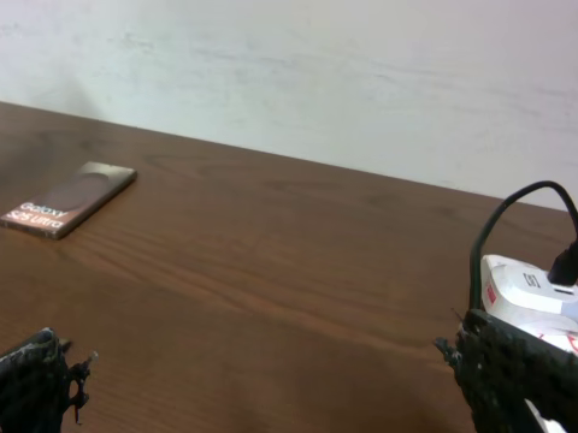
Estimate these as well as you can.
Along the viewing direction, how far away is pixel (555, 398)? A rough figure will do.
about 0.07m

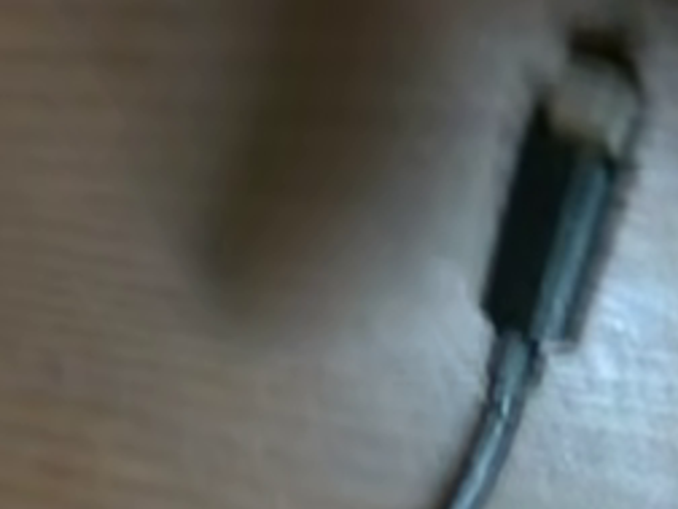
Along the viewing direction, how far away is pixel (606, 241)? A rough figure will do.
about 0.09m

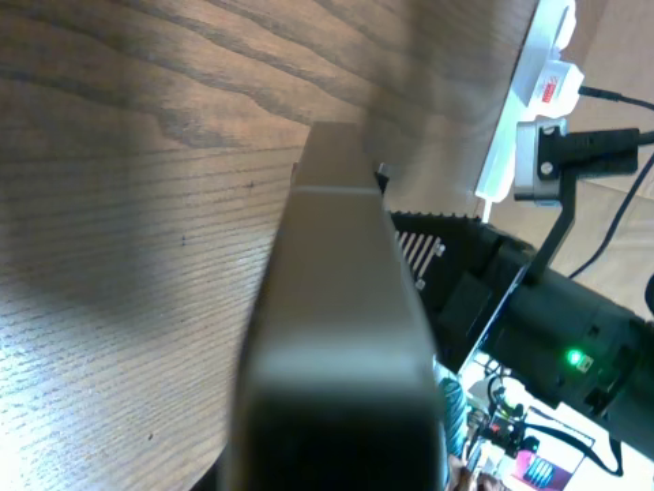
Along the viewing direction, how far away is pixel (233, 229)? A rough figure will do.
about 0.19m

